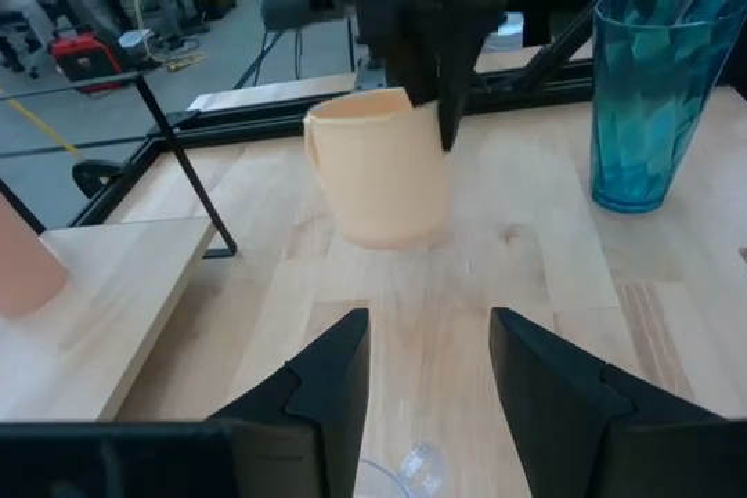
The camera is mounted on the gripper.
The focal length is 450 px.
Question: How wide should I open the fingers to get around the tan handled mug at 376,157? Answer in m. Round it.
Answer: Looks like 0.08 meters.

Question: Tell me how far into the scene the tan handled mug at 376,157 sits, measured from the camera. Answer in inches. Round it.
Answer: It's 10 inches away.

